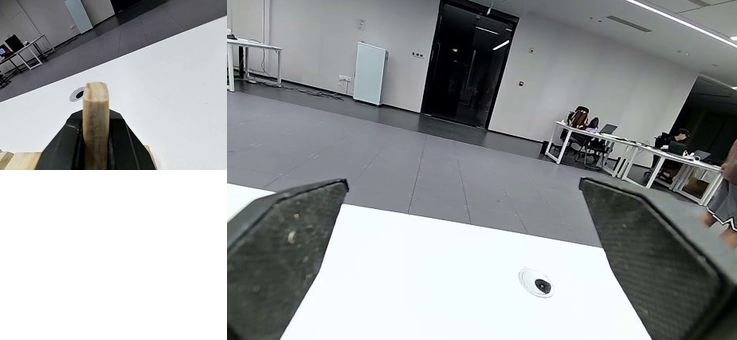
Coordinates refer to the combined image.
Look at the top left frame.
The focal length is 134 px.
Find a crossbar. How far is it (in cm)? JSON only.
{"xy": [95, 134], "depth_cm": 6.5}
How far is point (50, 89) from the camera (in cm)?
48.6
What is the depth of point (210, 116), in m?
0.163
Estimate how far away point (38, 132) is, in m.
0.317
